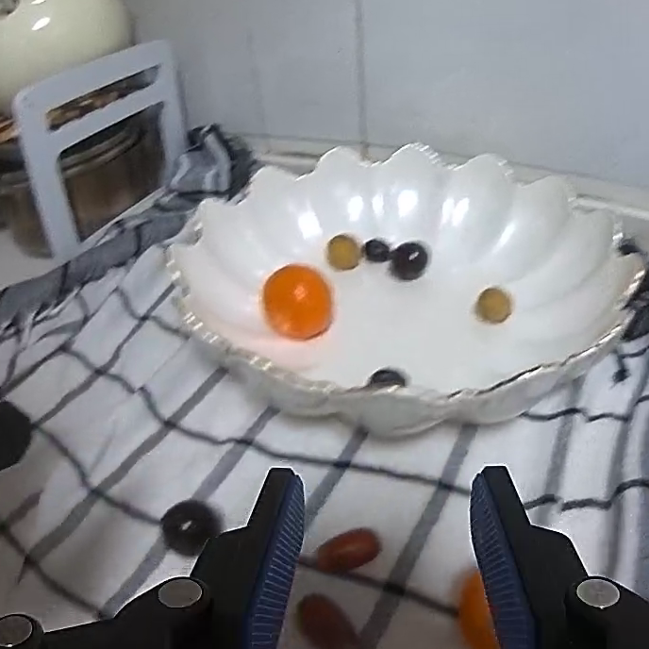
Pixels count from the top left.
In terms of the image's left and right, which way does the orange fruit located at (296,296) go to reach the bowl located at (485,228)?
right
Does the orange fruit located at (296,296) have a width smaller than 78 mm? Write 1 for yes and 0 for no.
1
